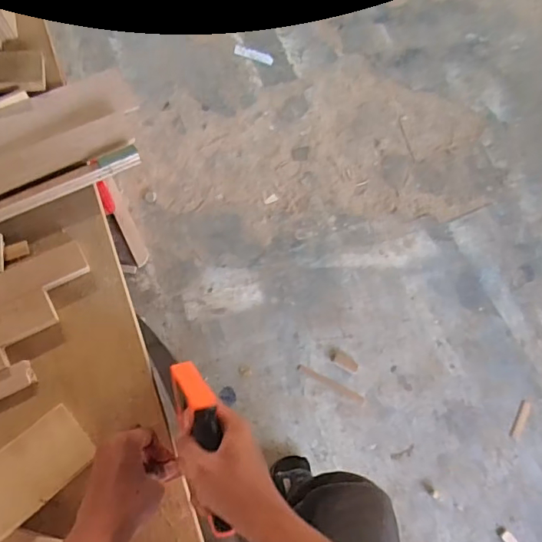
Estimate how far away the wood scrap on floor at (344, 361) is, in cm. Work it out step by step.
Edge pixels: (330, 354), (358, 369)
Real span: about 8.8 cm
Apparent span = sqrt((358 - 330)^2 + (369 - 354)^2) = 32 px
Focal length: about 490 px
Depth = focal length * real span / apparent span = 490 * 8.8 / 32 = 134.8 cm
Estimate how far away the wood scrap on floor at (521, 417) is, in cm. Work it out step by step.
Edge pixels: (528, 400), (513, 438)
Real span: about 11.4 cm
Apparent span = sqrt((528 - 513)^2 + (438 - 400)^2) = 41 px
Depth = focal length * real span / apparent span = 490 * 11.4 / 41 = 136.2 cm
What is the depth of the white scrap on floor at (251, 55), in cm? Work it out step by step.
Edge pixels: (234, 49), (274, 61)
Real span: about 13.9 cm
Apparent span = sqrt((274 - 234)^2 + (61 - 49)^2) = 42 px
Depth = focal length * real span / apparent span = 490 * 13.9 / 42 = 162.2 cm
